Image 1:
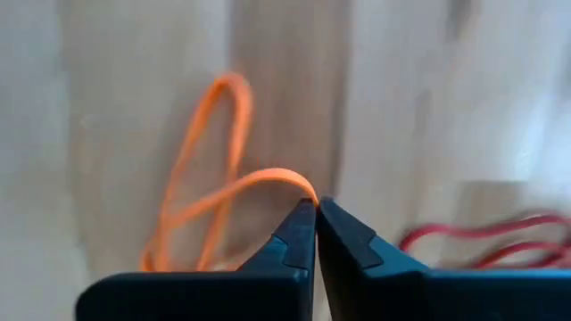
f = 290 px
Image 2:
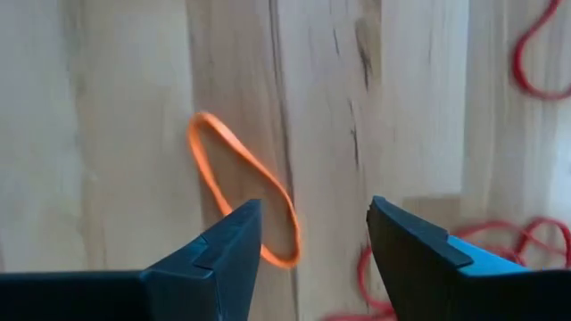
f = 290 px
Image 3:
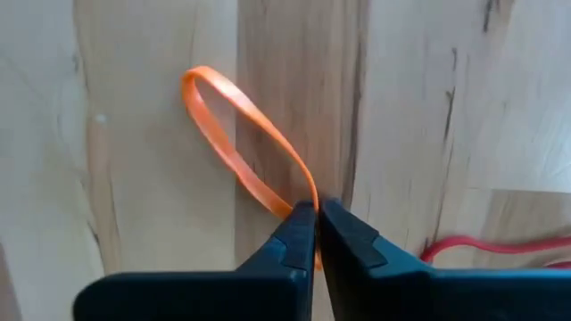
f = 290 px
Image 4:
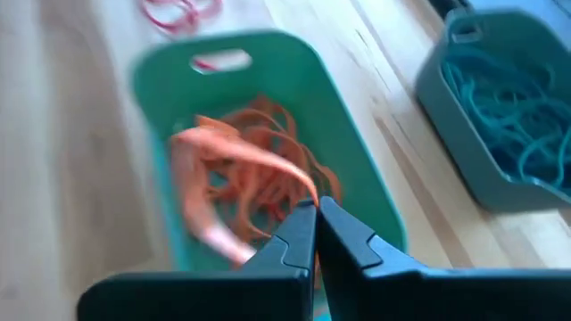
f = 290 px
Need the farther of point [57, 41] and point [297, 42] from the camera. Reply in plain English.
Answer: Of the pair point [57, 41] and point [297, 42], the one farther out is point [57, 41].
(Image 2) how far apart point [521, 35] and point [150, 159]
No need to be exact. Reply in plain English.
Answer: Point [521, 35] and point [150, 159] sit about 189 millimeters from each other.
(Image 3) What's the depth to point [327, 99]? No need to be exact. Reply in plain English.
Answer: The z-distance from the camera to point [327, 99] is 98 millimeters.
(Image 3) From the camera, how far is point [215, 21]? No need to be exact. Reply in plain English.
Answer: From the lens, point [215, 21] is about 90 millimeters away.
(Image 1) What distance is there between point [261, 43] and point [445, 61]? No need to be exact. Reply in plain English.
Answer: distance from point [261, 43] to point [445, 61] is roughly 68 millimeters
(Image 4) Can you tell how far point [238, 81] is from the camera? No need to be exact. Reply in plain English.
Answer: Relative to the camera, point [238, 81] sits at a depth of 191 millimeters.
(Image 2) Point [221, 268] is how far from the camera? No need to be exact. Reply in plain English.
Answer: The depth of point [221, 268] is 61 millimeters.
